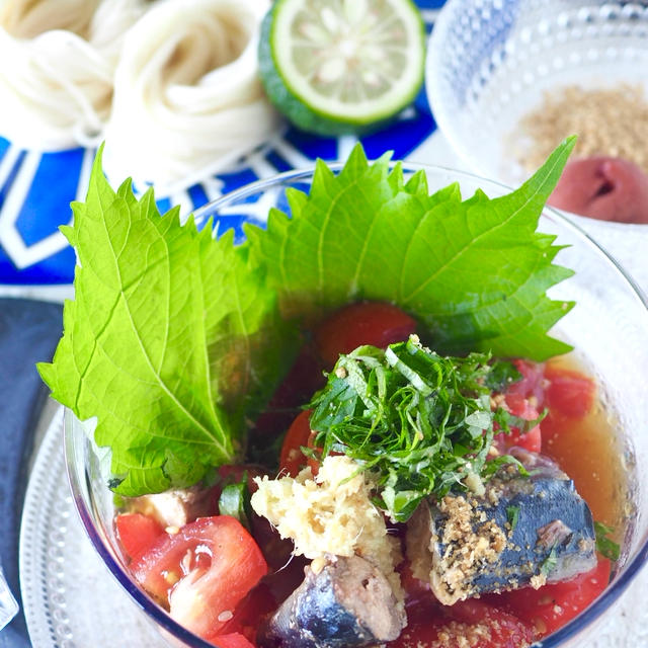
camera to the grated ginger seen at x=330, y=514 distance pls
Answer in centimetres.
Maybe 25.2cm.
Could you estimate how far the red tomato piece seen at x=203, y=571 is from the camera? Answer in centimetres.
26.7cm or so.
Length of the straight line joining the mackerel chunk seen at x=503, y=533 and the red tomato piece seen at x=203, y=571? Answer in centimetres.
I get 6.3cm.
